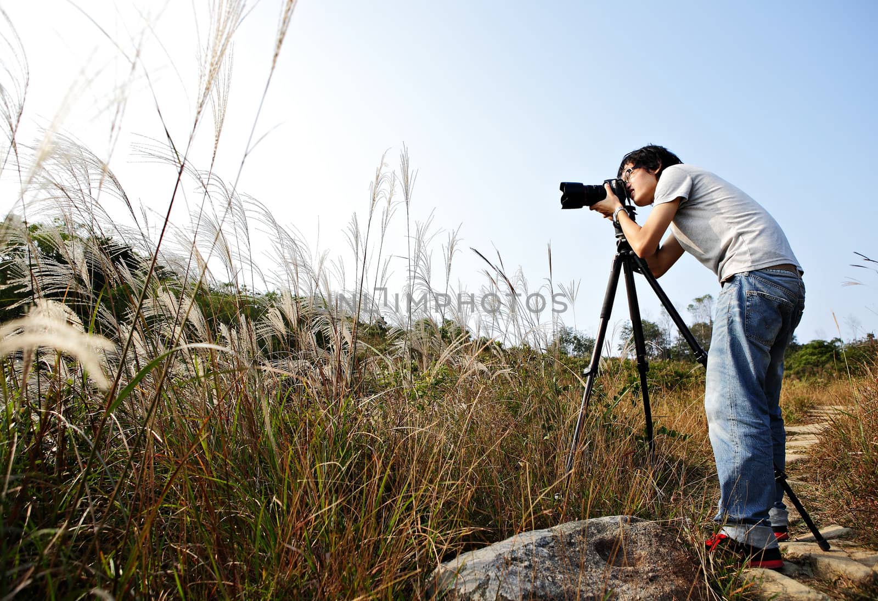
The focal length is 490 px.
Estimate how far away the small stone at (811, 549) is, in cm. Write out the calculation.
Opposite edges: (781, 550), (842, 550)
True span ≈ 27.3 cm
Apparent span = 842 - 781 = 61 px
Distance from the camera = focal length × true span / apparent span = 490 × 27.3 / 61 = 219.3 cm
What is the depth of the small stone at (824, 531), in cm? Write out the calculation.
Opposite edges: (796, 539), (852, 529)
True span ≈ 28.5 cm
Apparent span = √((852 - 796)² + (539 - 529)²) = 57 px
Distance from the camera = focal length × true span / apparent span = 490 × 28.5 / 57 = 245.0 cm
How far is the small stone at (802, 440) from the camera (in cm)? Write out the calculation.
Opposite edges: (786, 441), (818, 441)
True span ≈ 29.0 cm
Apparent span = 818 - 786 = 32 px
Distance from the camera = focal length × true span / apparent span = 490 × 29.0 / 32 = 444.1 cm
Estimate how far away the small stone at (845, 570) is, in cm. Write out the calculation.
Opposite edges: (809, 563), (873, 571)
True span ≈ 25.9 cm
Apparent span = √((873 - 809)² + (571 - 563)²) = 64 px
Distance from the camera = focal length × true span / apparent span = 490 × 25.9 / 64 = 198.3 cm
